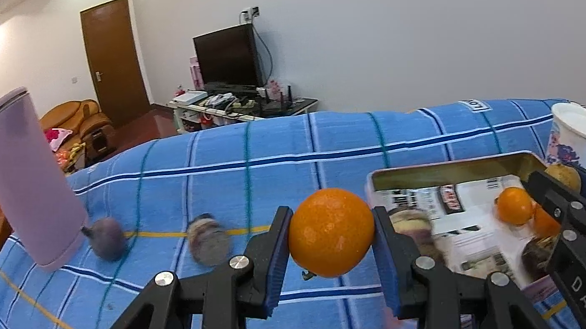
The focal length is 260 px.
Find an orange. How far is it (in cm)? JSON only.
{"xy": [332, 228], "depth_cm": 9.5}
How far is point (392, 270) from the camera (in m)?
0.077
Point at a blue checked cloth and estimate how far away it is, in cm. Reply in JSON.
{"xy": [323, 322], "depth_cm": 15.1}
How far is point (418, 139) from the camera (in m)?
0.285
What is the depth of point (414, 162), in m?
0.275
